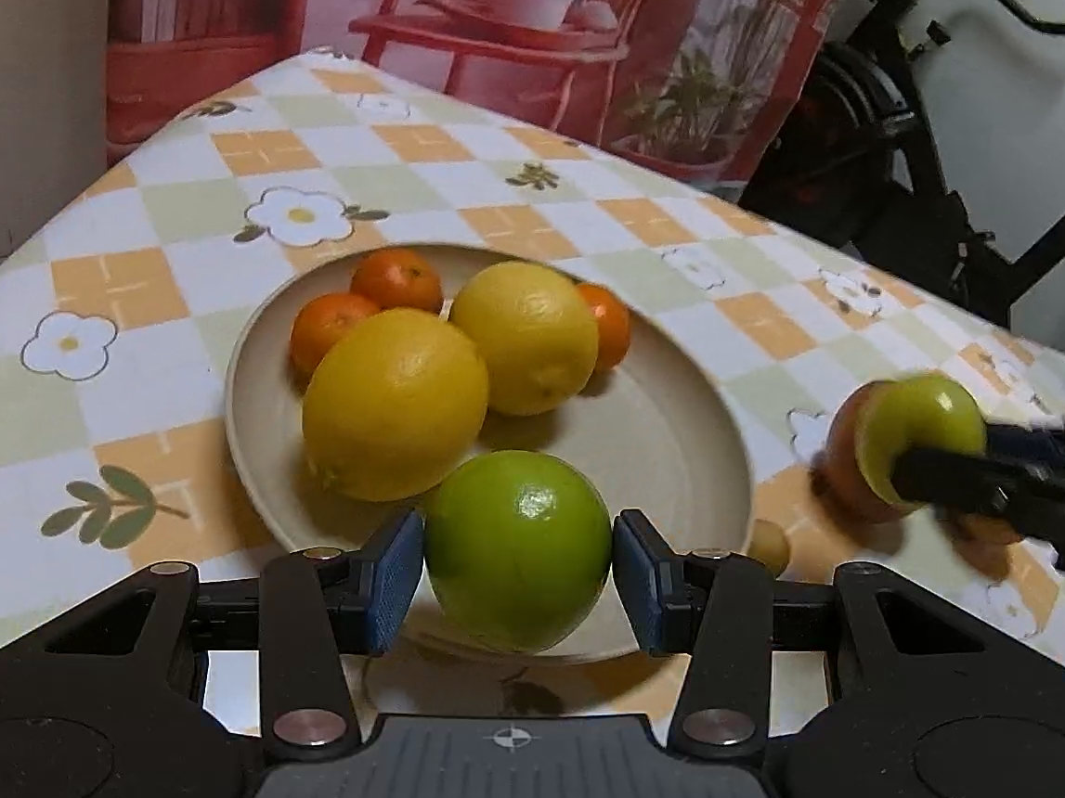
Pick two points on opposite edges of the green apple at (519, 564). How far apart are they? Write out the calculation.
Actual span ≈ 4.5 cm
Endpoints: (510, 450), (527, 654)
Span in the image = √((527 - 510)² + (654 - 450)²) = 205 px
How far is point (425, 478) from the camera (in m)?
0.206
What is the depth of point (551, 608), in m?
0.136
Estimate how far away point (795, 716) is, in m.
0.207
